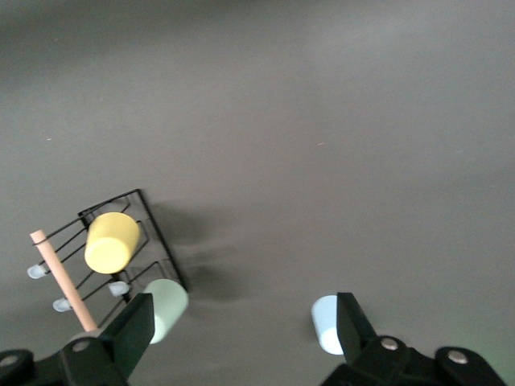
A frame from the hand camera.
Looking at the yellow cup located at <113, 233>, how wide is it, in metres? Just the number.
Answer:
0.068
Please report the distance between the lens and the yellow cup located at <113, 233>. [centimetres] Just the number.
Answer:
44.9
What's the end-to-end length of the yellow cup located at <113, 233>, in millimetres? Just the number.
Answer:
100
